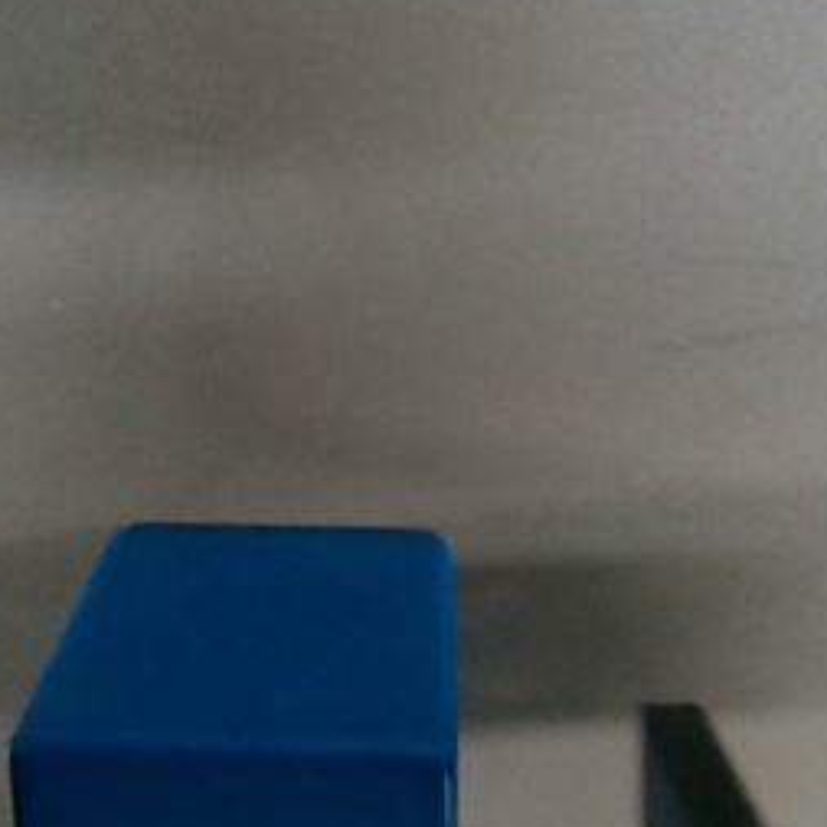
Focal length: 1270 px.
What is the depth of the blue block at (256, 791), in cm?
13.3
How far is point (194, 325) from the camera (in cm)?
17.0
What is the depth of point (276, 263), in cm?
16.7
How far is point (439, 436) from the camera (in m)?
0.173
